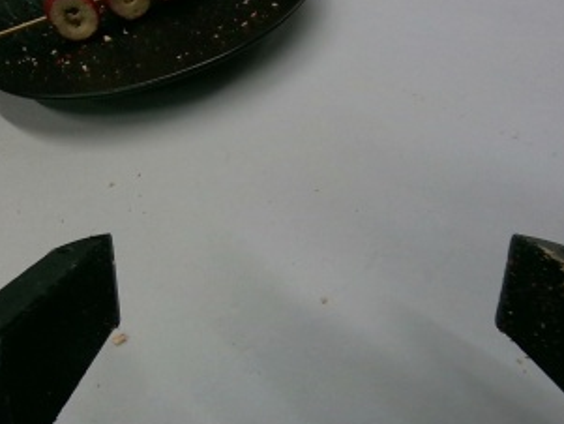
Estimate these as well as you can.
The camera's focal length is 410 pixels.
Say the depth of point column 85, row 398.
Estimated at 12.2 centimeters.
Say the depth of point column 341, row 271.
Estimated at 13.8 centimeters.
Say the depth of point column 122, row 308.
Estimated at 13.9 centimeters.
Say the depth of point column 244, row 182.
Estimated at 16.7 centimeters.
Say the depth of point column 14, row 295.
Estimated at 6.2 centimeters.
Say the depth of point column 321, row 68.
Estimated at 20.7 centimeters.
